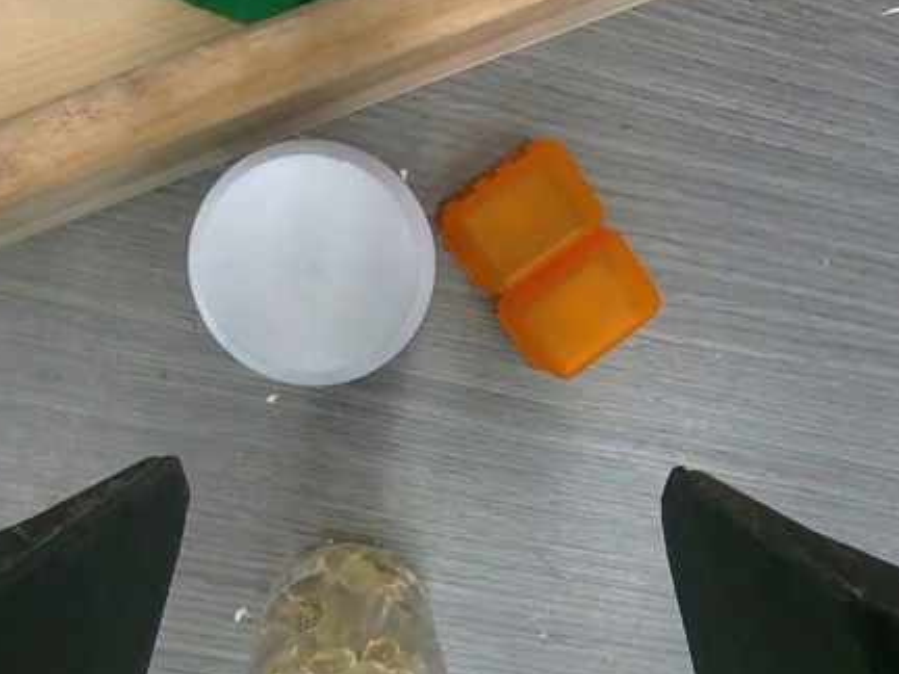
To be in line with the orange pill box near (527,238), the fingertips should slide 3 centimeters to the right.
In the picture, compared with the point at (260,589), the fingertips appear higher.
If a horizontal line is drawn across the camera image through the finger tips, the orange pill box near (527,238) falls above it.
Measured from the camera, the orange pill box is 21 centimeters away.
